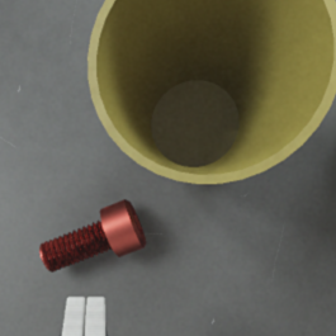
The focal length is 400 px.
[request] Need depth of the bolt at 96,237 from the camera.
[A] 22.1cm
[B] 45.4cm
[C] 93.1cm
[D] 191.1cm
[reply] A
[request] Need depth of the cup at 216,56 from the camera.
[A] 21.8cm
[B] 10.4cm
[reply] A
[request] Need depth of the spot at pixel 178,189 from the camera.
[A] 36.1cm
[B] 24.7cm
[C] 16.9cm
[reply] B
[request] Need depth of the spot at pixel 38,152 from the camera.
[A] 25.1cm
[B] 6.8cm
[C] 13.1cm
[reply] A
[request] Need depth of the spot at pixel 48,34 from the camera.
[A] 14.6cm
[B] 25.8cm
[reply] B
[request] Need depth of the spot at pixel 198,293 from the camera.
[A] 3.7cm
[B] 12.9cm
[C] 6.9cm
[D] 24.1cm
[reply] D
